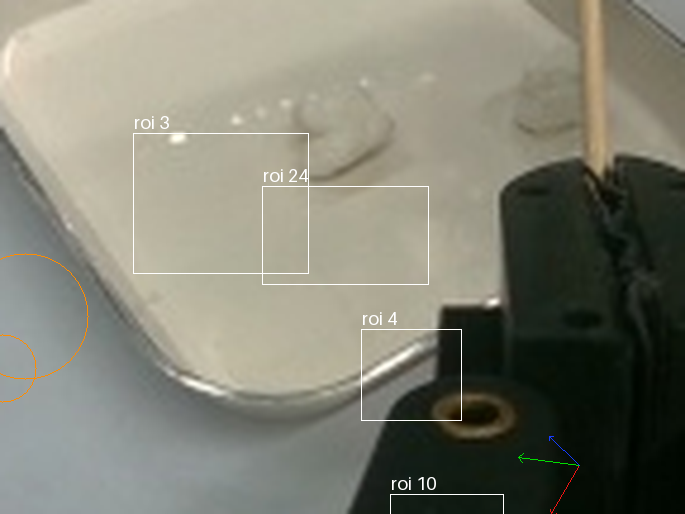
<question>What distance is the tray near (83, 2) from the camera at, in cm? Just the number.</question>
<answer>27.8</answer>
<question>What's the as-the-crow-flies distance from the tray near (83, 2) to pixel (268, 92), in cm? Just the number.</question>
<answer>5.7</answer>
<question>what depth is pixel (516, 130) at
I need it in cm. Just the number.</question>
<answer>25.5</answer>
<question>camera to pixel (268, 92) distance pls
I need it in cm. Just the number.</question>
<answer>26.1</answer>
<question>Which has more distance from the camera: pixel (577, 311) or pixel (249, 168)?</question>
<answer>pixel (249, 168)</answer>
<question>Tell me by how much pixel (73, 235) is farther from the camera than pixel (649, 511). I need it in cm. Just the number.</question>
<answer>13.9</answer>
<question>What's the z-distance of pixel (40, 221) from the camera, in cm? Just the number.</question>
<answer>23.8</answer>
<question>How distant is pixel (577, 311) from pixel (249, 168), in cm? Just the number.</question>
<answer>17.5</answer>
